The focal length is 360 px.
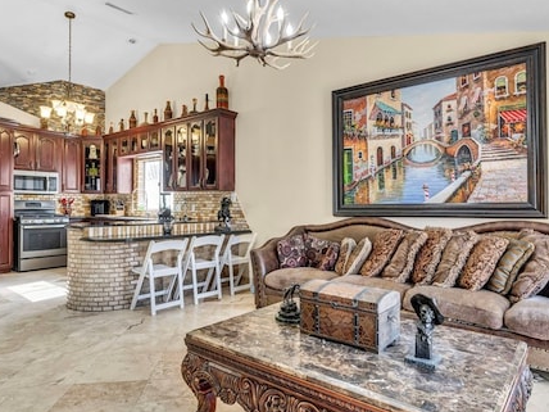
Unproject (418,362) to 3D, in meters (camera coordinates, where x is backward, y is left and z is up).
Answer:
(-1.48, -0.59, -0.64)

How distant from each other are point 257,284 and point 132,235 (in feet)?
5.38

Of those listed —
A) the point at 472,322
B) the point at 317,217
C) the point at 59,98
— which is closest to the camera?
the point at 472,322

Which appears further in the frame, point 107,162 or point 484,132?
point 107,162

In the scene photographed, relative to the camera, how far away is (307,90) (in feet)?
15.2

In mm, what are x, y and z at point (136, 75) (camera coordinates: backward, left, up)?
(-7209, 2680, 2570)

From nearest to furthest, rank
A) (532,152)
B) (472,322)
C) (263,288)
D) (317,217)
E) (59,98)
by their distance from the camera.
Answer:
(472,322) → (532,152) → (263,288) → (317,217) → (59,98)

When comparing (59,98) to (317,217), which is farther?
(59,98)

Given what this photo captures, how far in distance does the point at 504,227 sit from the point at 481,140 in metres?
0.83

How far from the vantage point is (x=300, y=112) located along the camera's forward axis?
4.69m

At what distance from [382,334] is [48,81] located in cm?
815

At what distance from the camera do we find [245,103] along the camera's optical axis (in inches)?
211

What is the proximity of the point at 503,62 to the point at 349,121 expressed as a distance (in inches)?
63.1

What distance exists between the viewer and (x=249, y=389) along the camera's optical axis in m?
1.62

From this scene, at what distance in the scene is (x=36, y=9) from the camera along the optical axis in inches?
205

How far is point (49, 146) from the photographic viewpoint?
6.98 meters

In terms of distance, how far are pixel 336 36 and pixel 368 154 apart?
58.1 inches

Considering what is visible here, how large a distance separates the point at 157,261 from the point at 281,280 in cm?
183

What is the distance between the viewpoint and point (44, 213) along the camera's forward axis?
6.75 metres

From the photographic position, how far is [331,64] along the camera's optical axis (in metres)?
4.39

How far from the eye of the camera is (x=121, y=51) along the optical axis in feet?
22.0

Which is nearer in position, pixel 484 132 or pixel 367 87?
pixel 484 132

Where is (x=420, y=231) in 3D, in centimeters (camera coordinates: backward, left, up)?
(-355, -144, -25)
